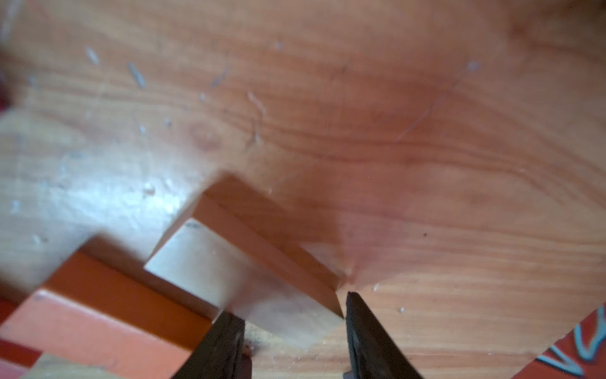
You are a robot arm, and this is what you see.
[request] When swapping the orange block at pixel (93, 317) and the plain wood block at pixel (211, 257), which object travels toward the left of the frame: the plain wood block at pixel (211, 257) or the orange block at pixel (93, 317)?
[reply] the plain wood block
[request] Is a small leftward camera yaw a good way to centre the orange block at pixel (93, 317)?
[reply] yes
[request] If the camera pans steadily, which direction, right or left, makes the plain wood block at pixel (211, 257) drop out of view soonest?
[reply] right
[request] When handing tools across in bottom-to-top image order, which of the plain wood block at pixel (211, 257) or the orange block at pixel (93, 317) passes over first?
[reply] the orange block
